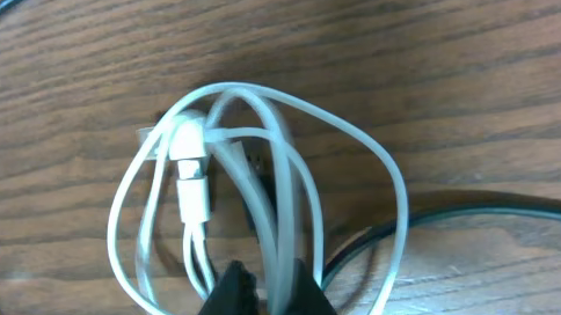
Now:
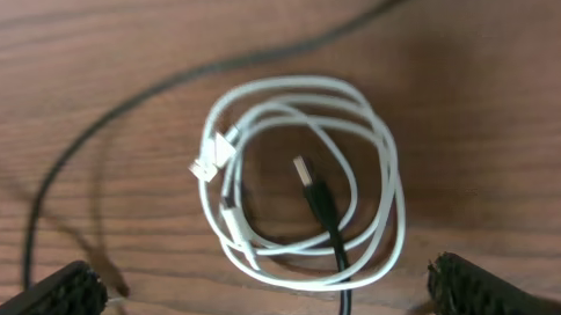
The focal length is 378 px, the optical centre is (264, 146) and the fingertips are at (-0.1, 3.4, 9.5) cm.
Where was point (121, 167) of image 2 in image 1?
out of view
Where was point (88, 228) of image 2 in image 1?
out of view
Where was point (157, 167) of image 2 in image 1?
[10, 111]
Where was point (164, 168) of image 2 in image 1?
[18, 111]
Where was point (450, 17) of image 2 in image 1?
out of view
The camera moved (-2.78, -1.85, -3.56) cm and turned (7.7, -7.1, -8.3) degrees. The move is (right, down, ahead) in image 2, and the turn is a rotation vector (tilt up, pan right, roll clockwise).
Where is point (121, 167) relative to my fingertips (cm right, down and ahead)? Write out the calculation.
Match in image 1: out of view, so can't triangulate
Estimated depth: about 21.9 cm
Right of the camera = (x - centre x) * depth / focal length = (121 - 264) * 21.9 / 378 = -8.3 cm
Down from the camera = (y - centre y) * depth / focal length = (167 - 146) * 21.9 / 378 = 1.2 cm
Offset = (right, down, depth) - fingertips = (-8.3, 1.2, 21.9) - (-0.1, 3.4, 9.5) = (-8.2, -2.2, 12.4) cm
If I closed now, would that point be between the fingertips? no
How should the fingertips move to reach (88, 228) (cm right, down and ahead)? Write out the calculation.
Match in image 1: out of view, so can't triangulate
Estimated depth: about 21.7 cm
Right of the camera = (x - centre x) * depth / focal length = (88 - 264) * 21.7 / 378 = -10.1 cm
Down from the camera = (y - centre y) * depth / focal length = (228 - 146) * 21.7 / 378 = 4.7 cm
Offset = (right, down, depth) - fingertips = (-10.1, 4.7, 21.7) - (-0.1, 3.4, 9.5) = (-10.0, 1.3, 12.2) cm
If I closed now, would that point be between the fingertips? no
